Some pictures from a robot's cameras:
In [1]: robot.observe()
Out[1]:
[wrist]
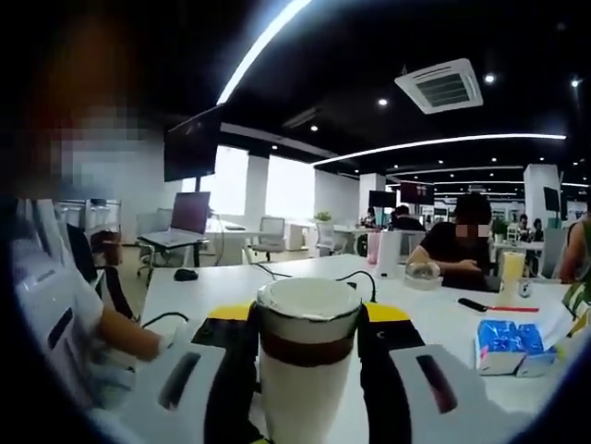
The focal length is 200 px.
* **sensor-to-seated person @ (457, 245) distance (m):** 0.8
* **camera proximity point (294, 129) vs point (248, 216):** point (294, 129)
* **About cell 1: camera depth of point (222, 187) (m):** 4.5
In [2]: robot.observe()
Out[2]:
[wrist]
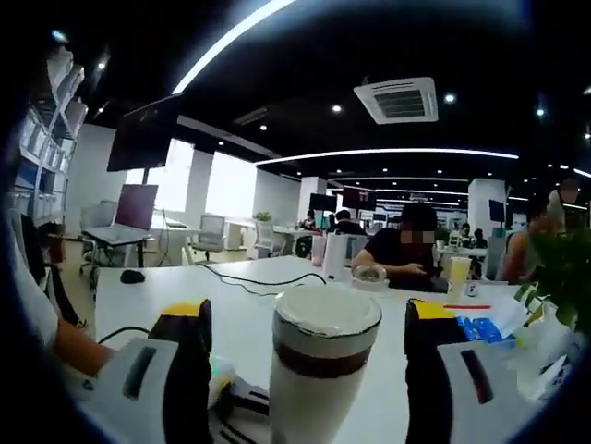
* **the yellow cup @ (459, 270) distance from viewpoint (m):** 0.5
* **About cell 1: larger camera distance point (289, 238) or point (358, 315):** point (289, 238)
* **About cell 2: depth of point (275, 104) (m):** 3.1
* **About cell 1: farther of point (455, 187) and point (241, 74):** point (455, 187)
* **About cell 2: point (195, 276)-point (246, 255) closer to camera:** point (195, 276)
